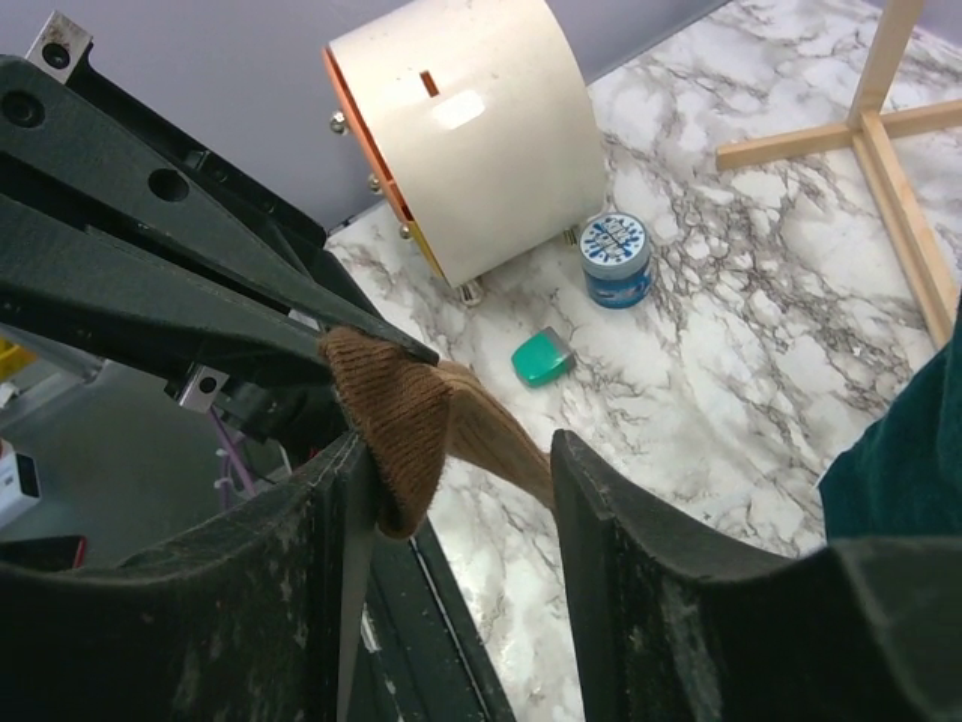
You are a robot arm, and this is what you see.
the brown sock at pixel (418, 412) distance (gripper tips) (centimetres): 1.5
